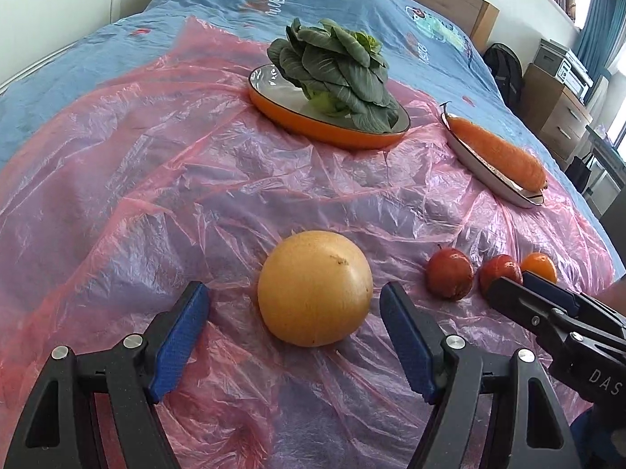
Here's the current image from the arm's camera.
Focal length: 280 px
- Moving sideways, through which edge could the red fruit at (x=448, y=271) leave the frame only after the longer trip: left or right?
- left
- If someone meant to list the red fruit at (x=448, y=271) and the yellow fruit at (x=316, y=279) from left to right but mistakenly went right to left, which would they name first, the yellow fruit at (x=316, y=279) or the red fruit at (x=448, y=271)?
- the red fruit
